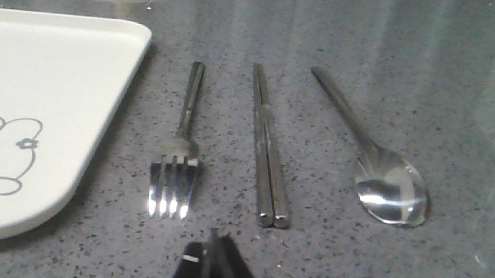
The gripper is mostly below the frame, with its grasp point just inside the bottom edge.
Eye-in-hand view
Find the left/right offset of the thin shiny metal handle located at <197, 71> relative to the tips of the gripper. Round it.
Left by 1 cm

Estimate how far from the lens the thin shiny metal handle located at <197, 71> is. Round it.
34 cm

